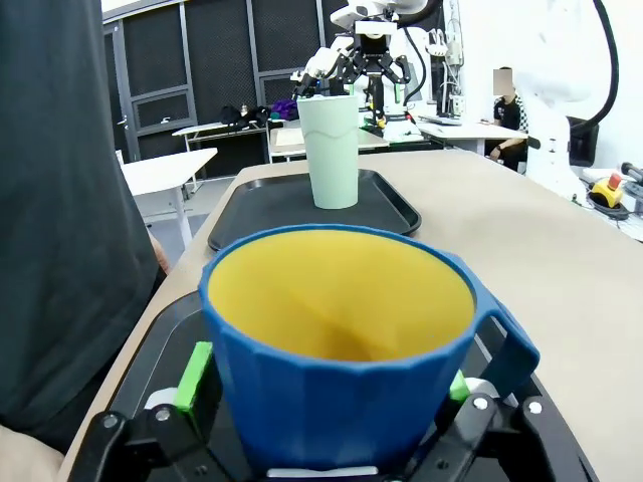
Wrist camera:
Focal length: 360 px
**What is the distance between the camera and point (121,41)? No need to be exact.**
~380 centimeters

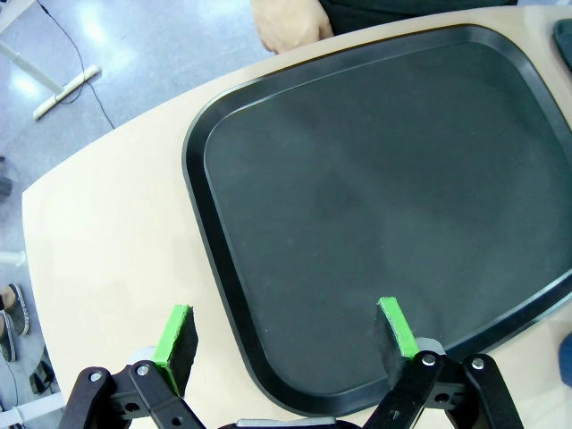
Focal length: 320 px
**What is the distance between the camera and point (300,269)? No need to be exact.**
~23 centimeters

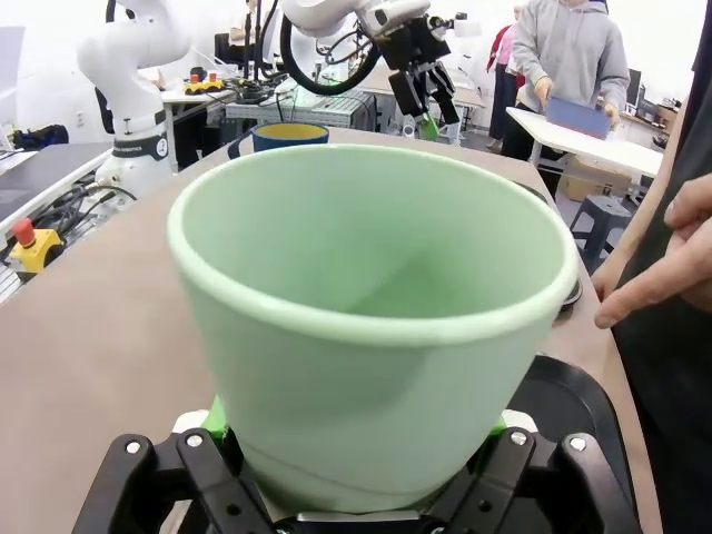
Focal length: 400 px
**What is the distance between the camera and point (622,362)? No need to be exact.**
~33 centimeters

